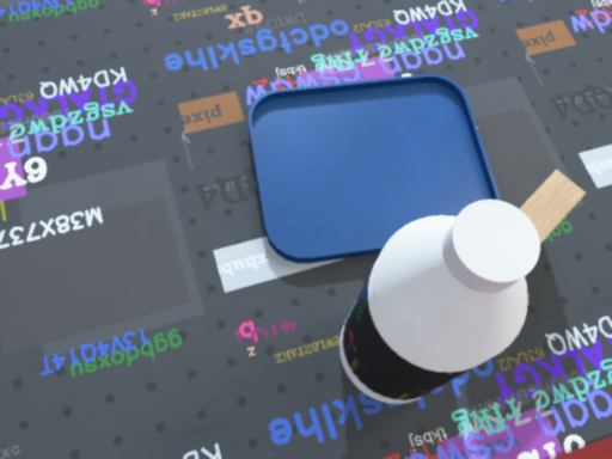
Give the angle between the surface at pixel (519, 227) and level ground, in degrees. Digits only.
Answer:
0
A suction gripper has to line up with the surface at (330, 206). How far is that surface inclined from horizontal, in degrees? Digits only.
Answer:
0
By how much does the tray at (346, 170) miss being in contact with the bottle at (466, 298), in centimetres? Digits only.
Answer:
3
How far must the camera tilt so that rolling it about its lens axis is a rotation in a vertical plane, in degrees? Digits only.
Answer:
66
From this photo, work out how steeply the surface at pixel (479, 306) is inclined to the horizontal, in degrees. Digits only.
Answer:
60
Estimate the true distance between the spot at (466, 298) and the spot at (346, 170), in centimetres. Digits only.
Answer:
20
